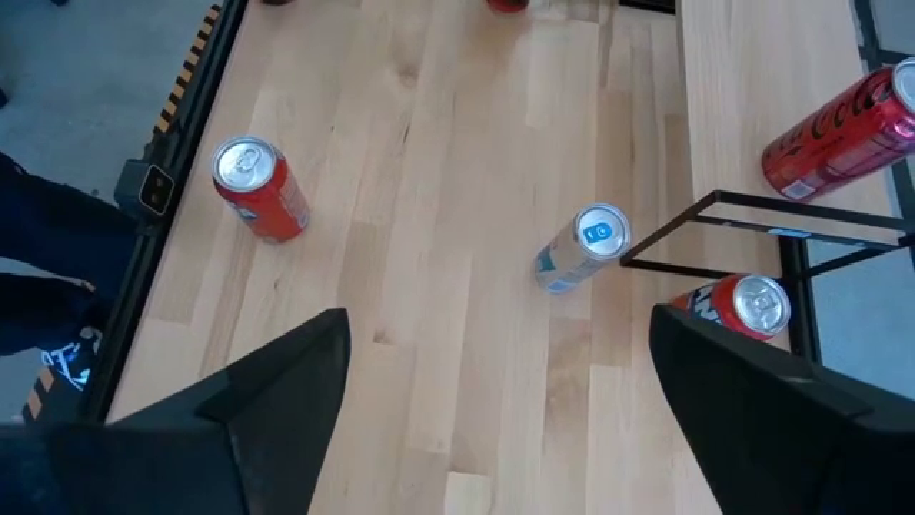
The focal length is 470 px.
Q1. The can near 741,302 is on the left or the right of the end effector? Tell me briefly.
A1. With the gripper as reference, the can near 741,302 sits to the right.

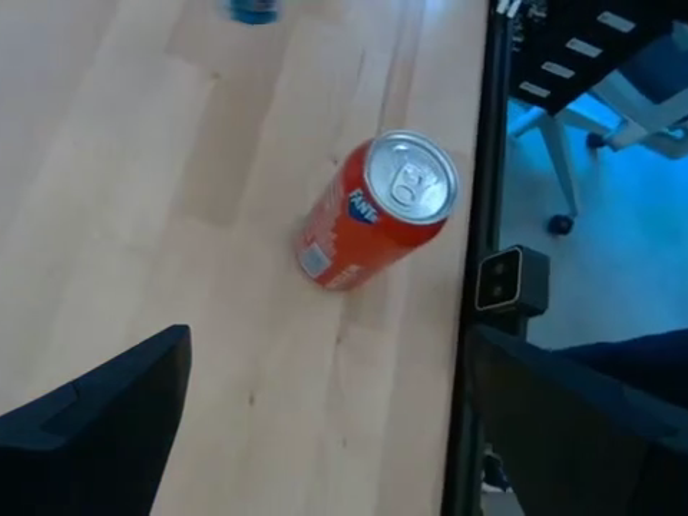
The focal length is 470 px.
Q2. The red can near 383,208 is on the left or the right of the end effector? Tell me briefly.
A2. With the gripper as reference, the red can near 383,208 sits to the right.

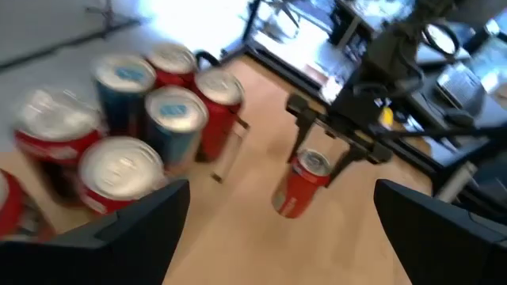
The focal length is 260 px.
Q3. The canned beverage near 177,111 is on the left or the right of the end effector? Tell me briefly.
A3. With the gripper as reference, the canned beverage near 177,111 sits to the left.

